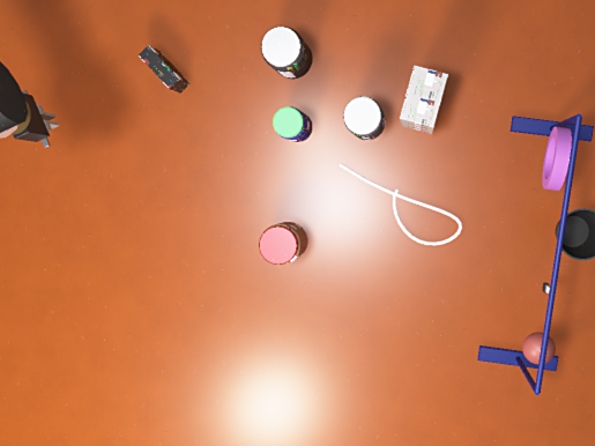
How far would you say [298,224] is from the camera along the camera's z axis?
1.51 m

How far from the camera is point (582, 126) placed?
4.608 ft

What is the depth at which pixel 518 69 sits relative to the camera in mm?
1431

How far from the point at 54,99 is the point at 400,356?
883 mm

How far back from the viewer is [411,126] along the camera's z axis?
4.632ft

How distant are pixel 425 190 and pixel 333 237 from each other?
211 millimetres

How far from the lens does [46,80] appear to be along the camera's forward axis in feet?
5.21

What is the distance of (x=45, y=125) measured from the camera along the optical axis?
121.2 cm

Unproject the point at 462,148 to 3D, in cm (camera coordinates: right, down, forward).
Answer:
(33.1, -15.0, 145.6)

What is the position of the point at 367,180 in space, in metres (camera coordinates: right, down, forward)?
(0.143, -0.085, 1.484)

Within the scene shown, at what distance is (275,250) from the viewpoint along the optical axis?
1406 millimetres

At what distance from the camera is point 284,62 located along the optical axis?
1.37 m

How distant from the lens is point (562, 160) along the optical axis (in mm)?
1208

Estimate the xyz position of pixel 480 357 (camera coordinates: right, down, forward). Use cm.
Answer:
(37.0, 27.3, 145.9)
